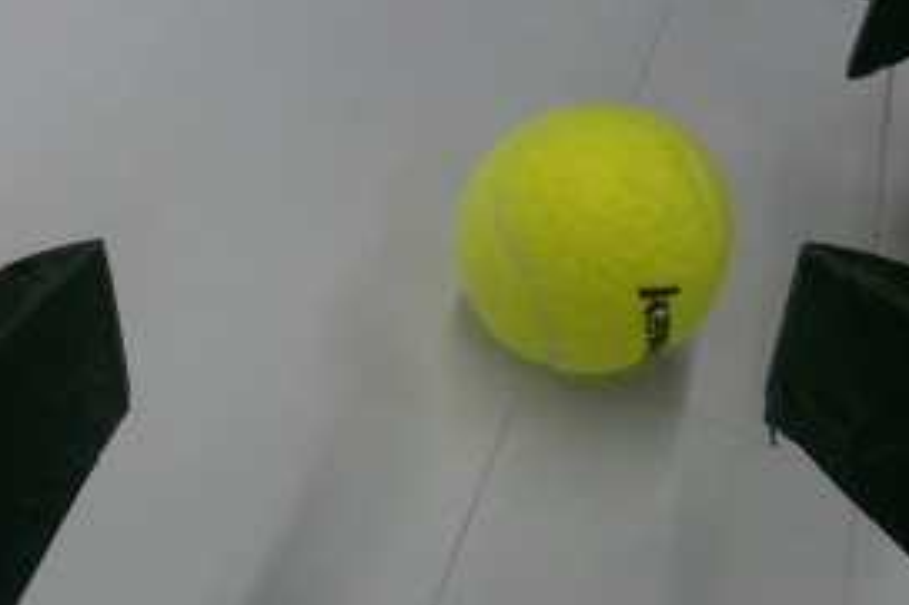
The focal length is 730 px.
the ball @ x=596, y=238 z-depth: 15.3cm
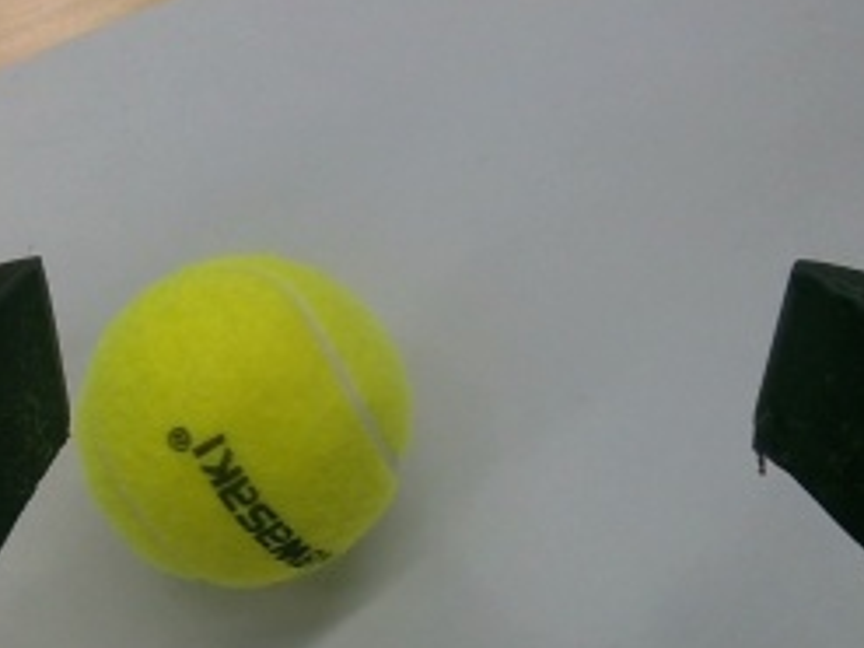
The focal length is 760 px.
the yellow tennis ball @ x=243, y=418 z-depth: 12.6cm
